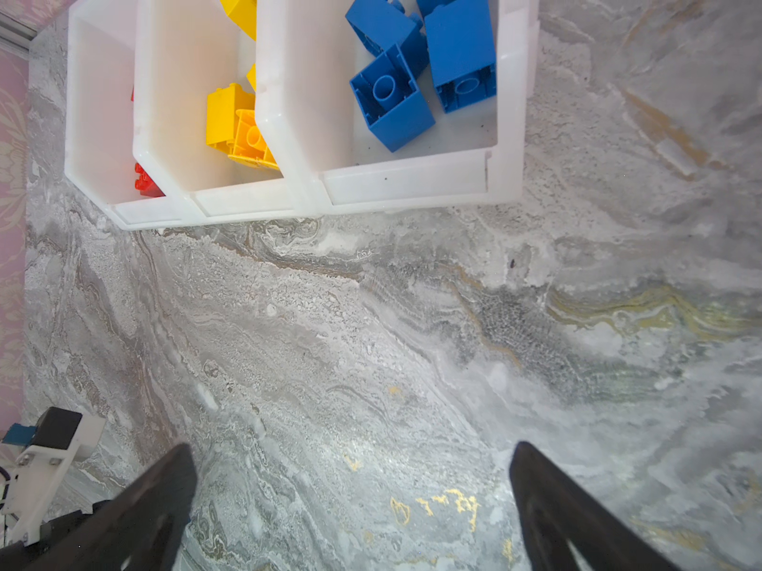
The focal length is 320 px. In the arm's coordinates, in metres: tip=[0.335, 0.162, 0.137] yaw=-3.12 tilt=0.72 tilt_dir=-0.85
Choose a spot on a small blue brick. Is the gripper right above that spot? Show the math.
Small blue brick: at (386, 90)
Going straight down, the gripper lands at: (443, 375)
Error right in the image ≈ -0.019 m
Error up in the image ≈ 0.155 m
Image right, in the arm's axes = (cos(yaw), sin(yaw)) = (cos(-3.12), sin(-3.12)) = (-1.000, -0.022)
Image up, in the arm's axes = (-sin(yaw), cos(yaw)) = (0.022, -1.000)
Move = error right × image right + error up × image up = -0.019 × (-1.000, -0.022) + 0.155 × (0.022, -1.000) = (0.022, -0.155) m
Target = tip + move = (0.335, 0.162) + (0.022, -0.155) = (0.357, 0.007) m
Length of the move = √(0.022² + (-0.155)²) = 0.157 m
Lined up (within 0.02 m)? 0.157 ≥ 0.02, so no
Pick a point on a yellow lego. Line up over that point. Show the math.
Yellow lego: at (228, 100)
Going straight down, the gripper lands at: (443, 375)
Error right in the image ≈ -0.150 m
Error up in the image ≈ 0.189 m
Image right, in the arm's axes = (cos(yaw), sin(yaw)) = (cos(-3.12), sin(-3.12)) = (-1.000, -0.022)
Image up, in the arm's axes = (-sin(yaw), cos(yaw)) = (0.022, -1.000)
Move = error right × image right + error up × image up = -0.150 × (-1.000, -0.022) + 0.189 × (0.022, -1.000) = (0.154, -0.186) m
Target = tip + move = (0.335, 0.162) + (0.154, -0.186) = (0.489, -0.024) m
Length of the move = √(0.154² + (-0.186)²) = 0.241 m
Lined up already (within 0.02 m)? 0.241 ≥ 0.02, so no
